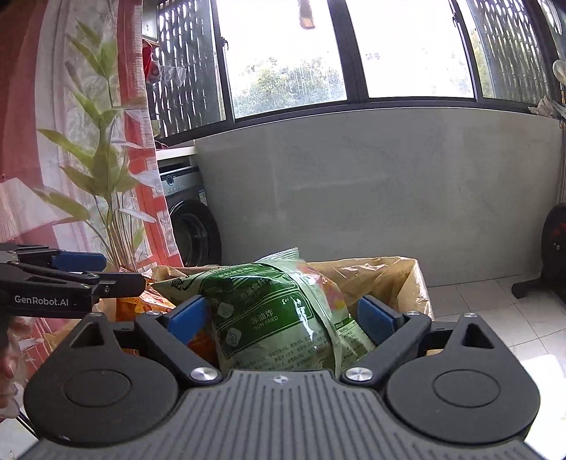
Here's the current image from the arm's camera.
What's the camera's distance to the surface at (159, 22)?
About 1.35 metres.
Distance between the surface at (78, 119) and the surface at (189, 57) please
About 1.31 metres.
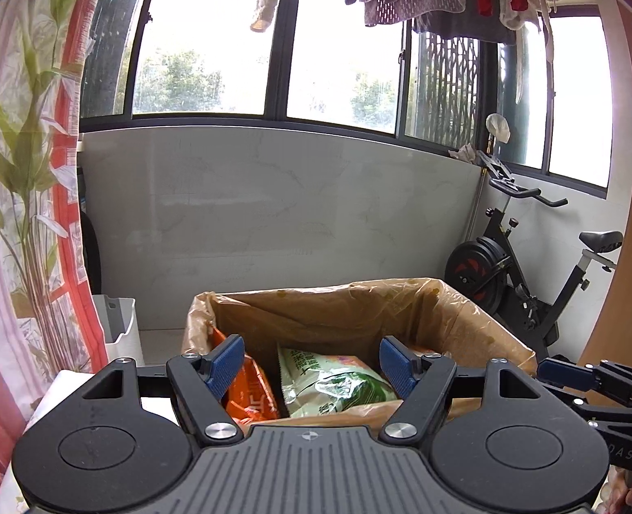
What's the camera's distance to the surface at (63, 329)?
About 0.46 metres.
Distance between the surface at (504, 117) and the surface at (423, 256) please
About 1.20 metres.
